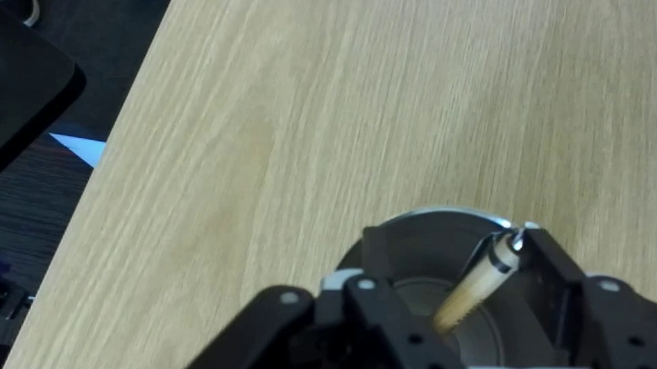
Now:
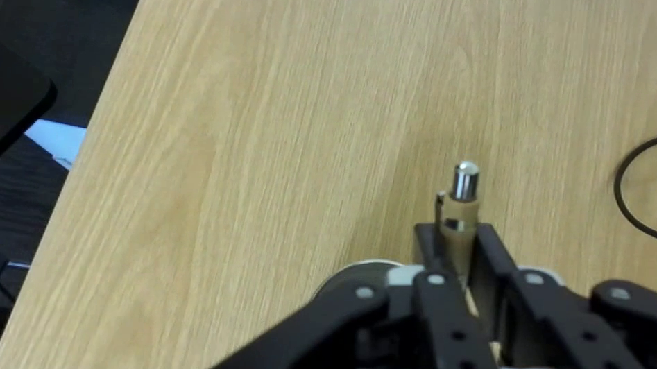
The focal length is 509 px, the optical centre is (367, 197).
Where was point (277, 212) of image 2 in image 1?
[358, 218]
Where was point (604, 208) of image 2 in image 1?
out of view
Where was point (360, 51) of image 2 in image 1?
[461, 6]
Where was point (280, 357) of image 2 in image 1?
on the gripper
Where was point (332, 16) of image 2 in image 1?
out of view
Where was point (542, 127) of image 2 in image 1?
out of view
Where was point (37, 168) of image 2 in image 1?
hidden
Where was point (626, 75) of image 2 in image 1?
out of view
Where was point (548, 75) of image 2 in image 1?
out of view
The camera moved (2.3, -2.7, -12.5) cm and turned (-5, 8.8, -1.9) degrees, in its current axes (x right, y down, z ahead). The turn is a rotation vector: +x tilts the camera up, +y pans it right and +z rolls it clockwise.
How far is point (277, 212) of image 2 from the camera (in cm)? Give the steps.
Same point in image 1: (358, 218)
Lens distortion: small
Without the rotation = (358, 218) rotated by (5, -8.8, 1.9) degrees = (279, 172)
Disparity in y = 172 - 212 = -40 px
Pixels from centre = 172 - 197 = -25 px
Depth = (focal length * move down - pixels from centre * move ahead) / disparity = (509 * (-2.7) - (-25) * (-12.5)) / (-40) = (-1374.3 - 312.5) / (-40) = -1686.8 / (-40) = 42.2 cm
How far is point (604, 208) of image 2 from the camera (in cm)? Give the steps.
Same point in image 1: out of view, so can't triangulate
Depth by eye ~ 45.7 cm
